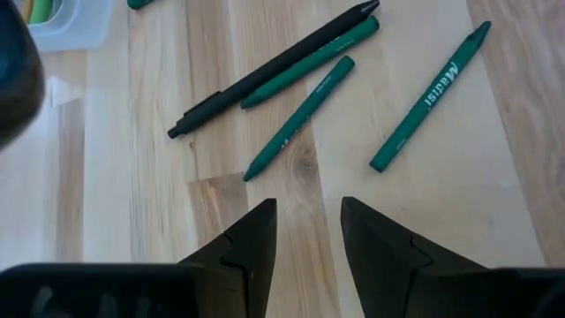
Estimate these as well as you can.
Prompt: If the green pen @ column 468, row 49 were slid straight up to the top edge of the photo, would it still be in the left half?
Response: no

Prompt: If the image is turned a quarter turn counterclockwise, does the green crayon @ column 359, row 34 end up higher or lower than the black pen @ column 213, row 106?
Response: higher

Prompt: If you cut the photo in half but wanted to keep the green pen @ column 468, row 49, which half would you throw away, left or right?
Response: left

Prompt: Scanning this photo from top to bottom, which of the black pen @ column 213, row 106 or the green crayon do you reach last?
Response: the black pen

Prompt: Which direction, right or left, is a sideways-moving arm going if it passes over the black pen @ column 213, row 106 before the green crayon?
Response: right

